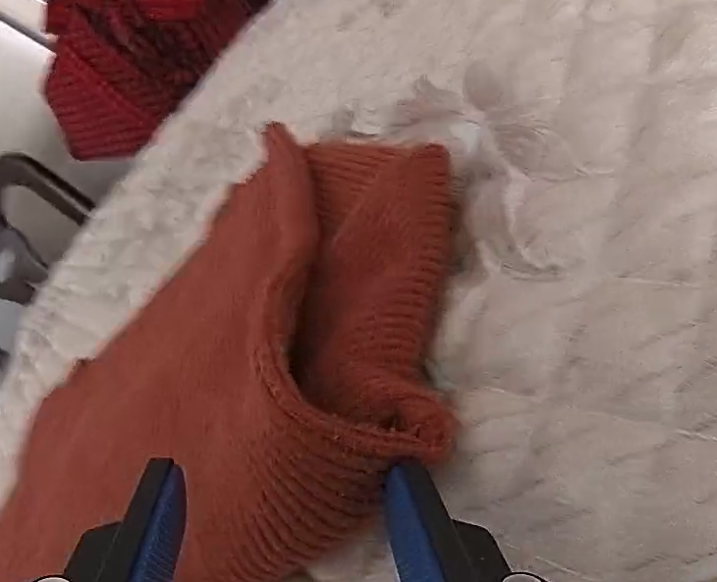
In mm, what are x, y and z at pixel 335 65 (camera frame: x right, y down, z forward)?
(-10, -117, 297)

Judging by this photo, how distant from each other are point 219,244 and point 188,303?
2.9cm

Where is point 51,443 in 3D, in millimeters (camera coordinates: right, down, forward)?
(-180, 90, 315)

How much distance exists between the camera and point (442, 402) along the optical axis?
130 millimetres

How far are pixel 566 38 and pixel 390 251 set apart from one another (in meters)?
0.088

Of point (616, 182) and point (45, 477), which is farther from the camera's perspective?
point (45, 477)

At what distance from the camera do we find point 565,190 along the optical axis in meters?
0.141

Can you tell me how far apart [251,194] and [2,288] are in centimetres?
80.1

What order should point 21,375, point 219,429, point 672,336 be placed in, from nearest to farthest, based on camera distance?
1. point 672,336
2. point 219,429
3. point 21,375

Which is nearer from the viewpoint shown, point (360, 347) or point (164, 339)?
point (360, 347)

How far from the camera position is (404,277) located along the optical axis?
0.153 metres

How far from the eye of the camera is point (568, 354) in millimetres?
119

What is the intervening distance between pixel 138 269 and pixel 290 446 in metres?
0.296

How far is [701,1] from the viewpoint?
130 millimetres

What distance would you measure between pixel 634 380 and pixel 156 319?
8.99 inches

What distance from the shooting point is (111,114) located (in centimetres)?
77.1

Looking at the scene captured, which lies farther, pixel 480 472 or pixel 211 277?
pixel 211 277

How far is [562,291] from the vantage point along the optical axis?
0.128 meters

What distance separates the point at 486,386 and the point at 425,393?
0.54 inches

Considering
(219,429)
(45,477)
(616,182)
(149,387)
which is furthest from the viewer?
(45,477)

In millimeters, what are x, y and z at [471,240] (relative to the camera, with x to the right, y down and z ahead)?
(30, -13, 158)

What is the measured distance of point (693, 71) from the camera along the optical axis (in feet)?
0.407

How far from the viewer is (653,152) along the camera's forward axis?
12.5 cm
